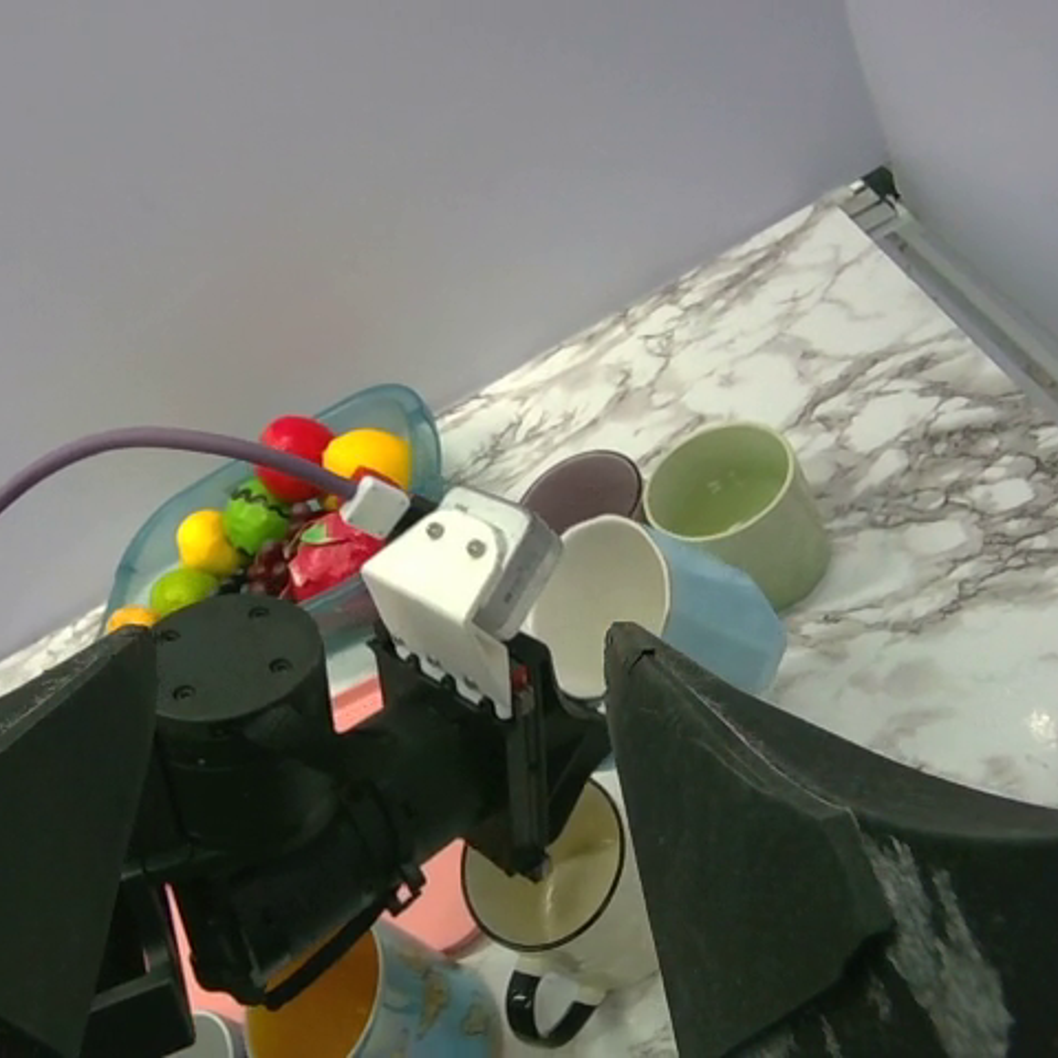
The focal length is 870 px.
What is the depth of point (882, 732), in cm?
44.5
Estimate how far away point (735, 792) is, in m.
0.088
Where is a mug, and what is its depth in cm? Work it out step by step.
Position in the image: (728, 494)
Edge pixels: (671, 449), (830, 556)
Span in pixels = √((830 − 671)² + (556 − 449)²) = 192 px
Real span ≈ 11.2 cm
Distance from the camera = focal length × real span / span in pixels = 870 × 11.2 / 192 = 50.8 cm
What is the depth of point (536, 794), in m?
0.333
